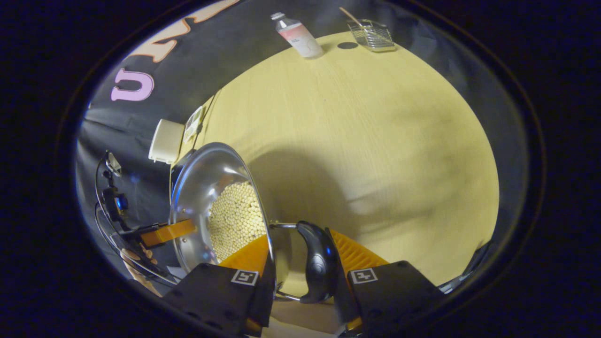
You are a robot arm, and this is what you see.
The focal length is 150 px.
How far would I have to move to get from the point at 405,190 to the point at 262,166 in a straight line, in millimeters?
Estimated: 243 millimeters.
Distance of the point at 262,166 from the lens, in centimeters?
Its depth is about 27.9 centimeters.
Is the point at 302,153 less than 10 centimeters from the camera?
nope
